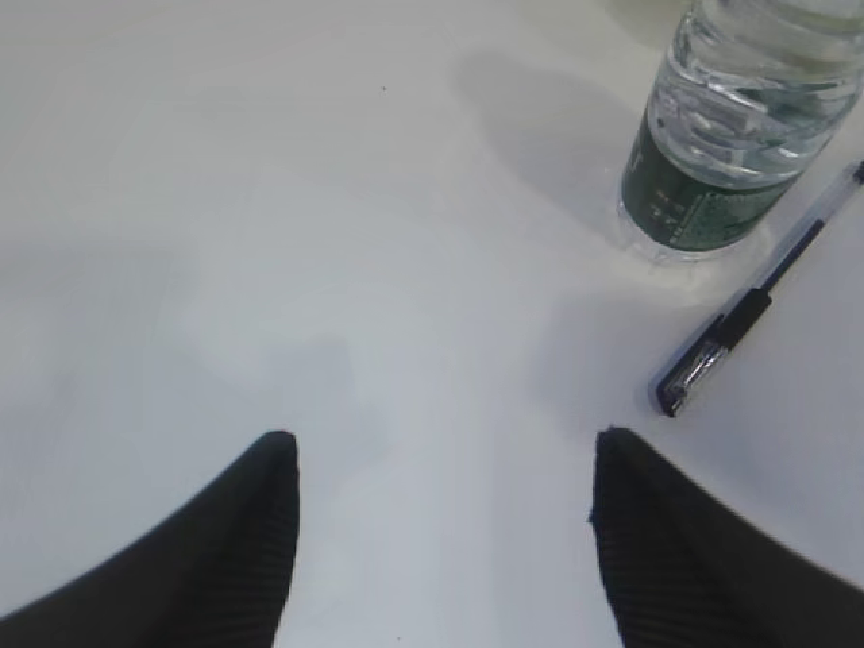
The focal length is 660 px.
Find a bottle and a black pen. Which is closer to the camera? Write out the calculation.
Bottle: pixel (758, 84), depth ≈ 18.8 cm
Black pen: pixel (726, 330), depth ≈ 28.7 cm
Compare the depths: 18.8 < 28.7
Closer: bottle
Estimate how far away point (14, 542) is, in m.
0.29
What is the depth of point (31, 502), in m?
0.30
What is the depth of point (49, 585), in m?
0.29
